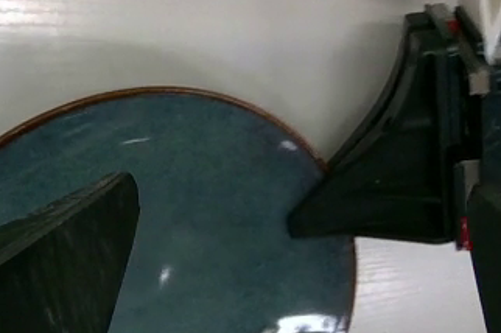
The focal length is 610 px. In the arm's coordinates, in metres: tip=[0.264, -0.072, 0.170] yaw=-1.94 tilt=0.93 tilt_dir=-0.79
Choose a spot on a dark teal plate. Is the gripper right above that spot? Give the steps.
Dark teal plate: at (227, 330)
Spot straight below the gripper: (159, 141)
Offset right in the image ≈ 0.036 m
Offset up in the image ≈ -0.098 m
Image right, in the arm's axes = (cos(yaw), sin(yaw)) = (cos(-1.94), sin(-1.94)) = (-0.361, -0.933)
Image up, in the arm's axes = (-sin(yaw), cos(yaw)) = (0.933, -0.361)
Move = offset right × image right + offset up × image up = 0.036 × (-0.361, -0.933) + (-0.098) × (0.933, -0.361) = (-0.104, 0.002) m
Target = tip + move = (0.264, -0.072) + (-0.104, 0.002) = (0.160, -0.070) m
Distance to move = √((-0.104)² + 0.002²) = 0.104 m
Lined up (within 0.02 m)? 0.104 ≥ 0.02, so no
